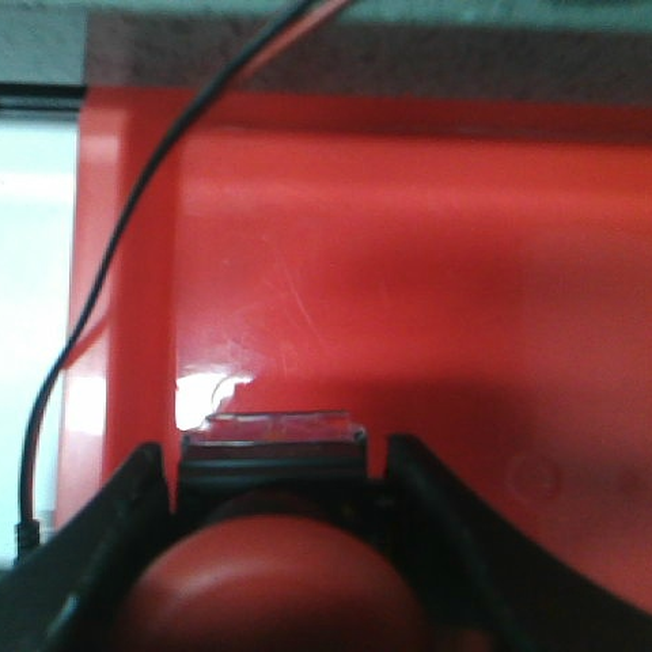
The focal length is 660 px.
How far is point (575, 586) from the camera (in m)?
0.07
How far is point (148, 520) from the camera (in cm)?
9.0
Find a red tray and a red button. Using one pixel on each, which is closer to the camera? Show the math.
Red tray: at (453, 298), depth ≈ 19.4 cm
Red button: at (272, 583), depth ≈ 7.4 cm
Comparison: 7.4 < 19.4
Answer: red button
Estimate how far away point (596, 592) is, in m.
0.07
